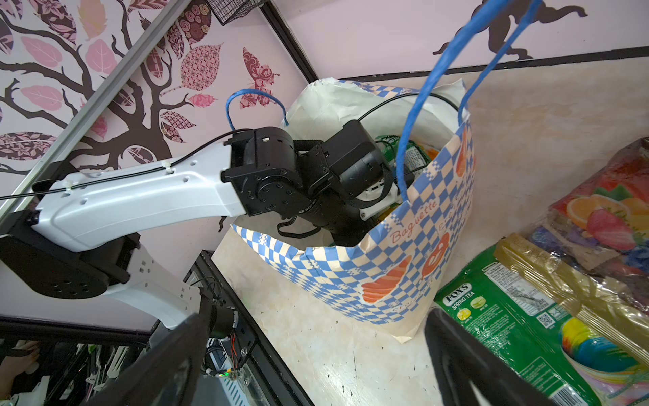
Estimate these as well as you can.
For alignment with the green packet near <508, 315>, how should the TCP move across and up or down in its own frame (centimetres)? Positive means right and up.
23.4, -15.9
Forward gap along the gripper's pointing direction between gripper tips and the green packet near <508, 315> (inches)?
5.0
